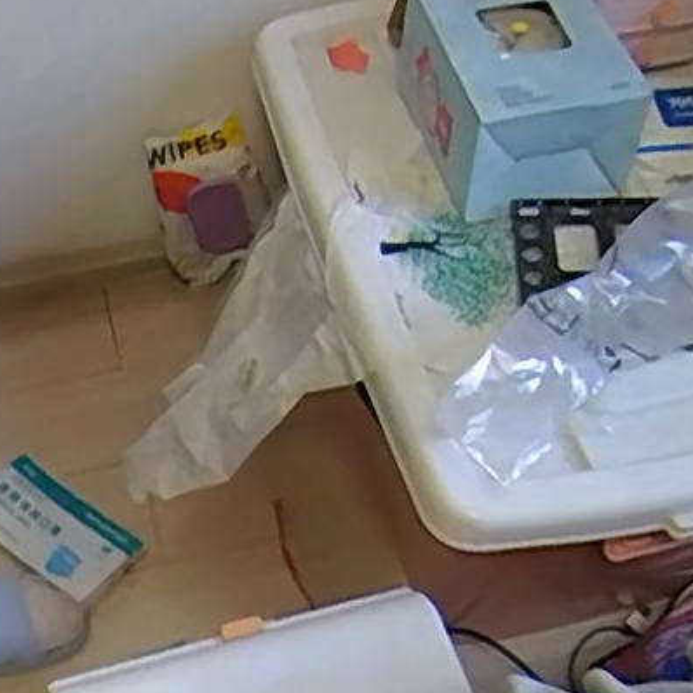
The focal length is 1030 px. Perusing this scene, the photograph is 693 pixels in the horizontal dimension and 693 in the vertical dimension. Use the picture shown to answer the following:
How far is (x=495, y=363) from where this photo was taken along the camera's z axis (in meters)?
0.687

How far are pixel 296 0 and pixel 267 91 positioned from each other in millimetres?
103

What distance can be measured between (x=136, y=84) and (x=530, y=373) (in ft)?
2.139

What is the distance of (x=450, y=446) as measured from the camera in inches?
28.88

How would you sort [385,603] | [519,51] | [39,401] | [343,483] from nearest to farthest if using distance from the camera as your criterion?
[385,603], [519,51], [343,483], [39,401]

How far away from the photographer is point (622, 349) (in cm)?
73.3

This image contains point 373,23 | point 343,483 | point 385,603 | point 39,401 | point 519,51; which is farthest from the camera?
point 39,401

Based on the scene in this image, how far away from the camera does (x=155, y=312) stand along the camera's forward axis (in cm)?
125.8

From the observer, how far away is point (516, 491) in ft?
2.406

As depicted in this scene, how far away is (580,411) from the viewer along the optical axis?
777 millimetres

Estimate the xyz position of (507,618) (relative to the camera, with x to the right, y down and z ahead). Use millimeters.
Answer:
(170, 288, 1086)

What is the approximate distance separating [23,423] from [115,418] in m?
0.115

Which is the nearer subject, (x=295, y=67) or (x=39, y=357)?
(x=295, y=67)

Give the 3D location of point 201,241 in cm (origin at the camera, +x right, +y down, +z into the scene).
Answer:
(-17.5, -12.6, 123.8)

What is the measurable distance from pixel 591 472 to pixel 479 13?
38.9 cm

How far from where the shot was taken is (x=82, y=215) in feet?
3.993

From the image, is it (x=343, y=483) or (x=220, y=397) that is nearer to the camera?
(x=220, y=397)

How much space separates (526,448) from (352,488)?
0.487m

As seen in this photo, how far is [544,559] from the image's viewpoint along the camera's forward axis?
39.56 inches

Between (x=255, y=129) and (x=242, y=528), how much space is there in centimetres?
44.5

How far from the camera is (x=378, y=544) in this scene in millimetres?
1086

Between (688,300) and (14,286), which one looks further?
(14,286)

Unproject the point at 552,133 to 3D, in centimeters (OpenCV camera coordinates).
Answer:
(17.2, -17.8, 87.7)
